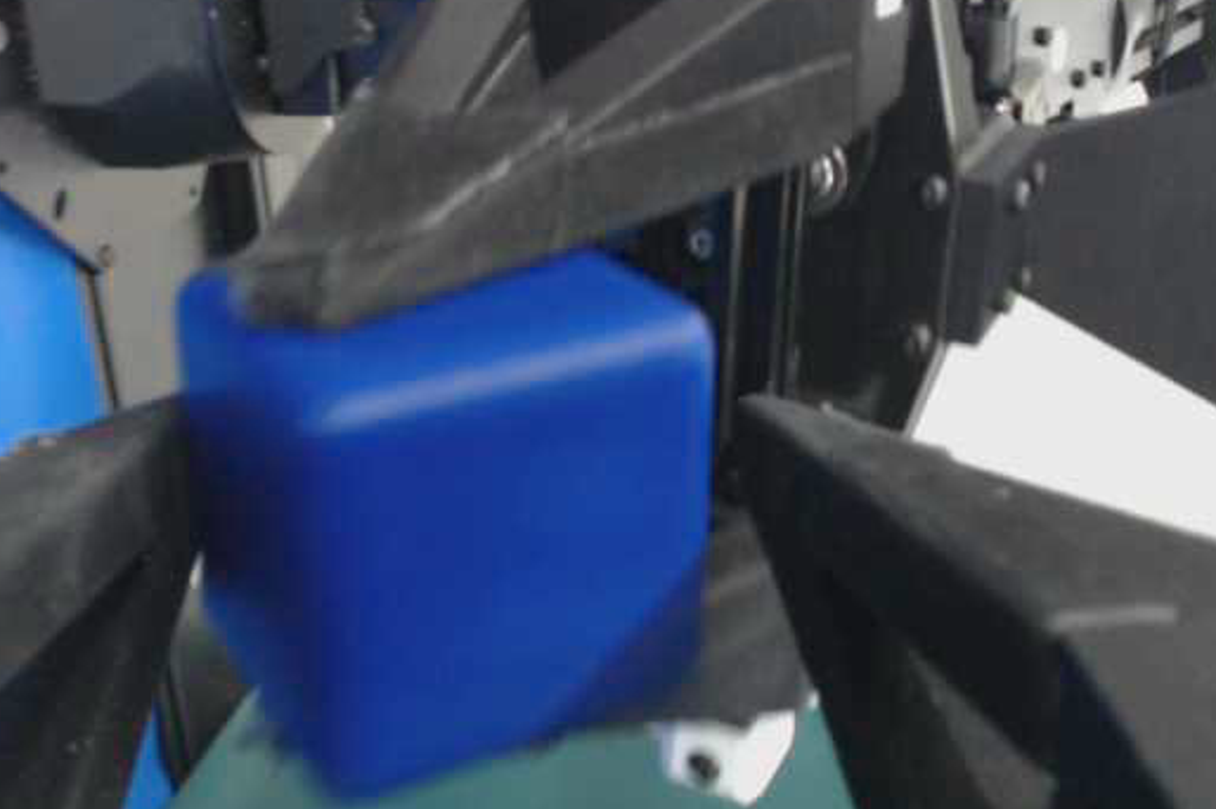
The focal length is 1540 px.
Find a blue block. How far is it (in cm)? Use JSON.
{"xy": [453, 490], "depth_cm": 12.5}
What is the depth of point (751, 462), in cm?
15.5
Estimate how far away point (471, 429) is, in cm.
12.4
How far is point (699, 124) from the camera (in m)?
0.16
